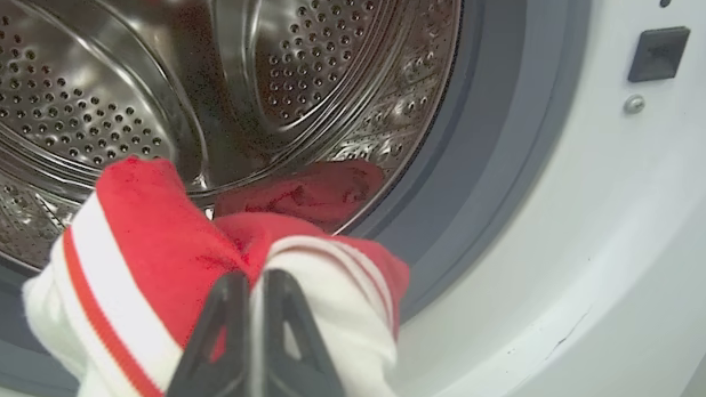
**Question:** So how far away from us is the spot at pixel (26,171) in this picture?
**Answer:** 56.9cm.

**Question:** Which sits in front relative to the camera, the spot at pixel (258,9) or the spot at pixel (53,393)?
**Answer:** The spot at pixel (53,393) is the nearer one.

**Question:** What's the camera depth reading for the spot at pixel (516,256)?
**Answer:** 31.7cm or so.

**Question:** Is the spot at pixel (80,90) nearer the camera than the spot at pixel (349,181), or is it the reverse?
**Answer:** The spot at pixel (349,181), it seems.

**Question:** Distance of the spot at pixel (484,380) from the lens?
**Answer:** Roughly 35.0cm.

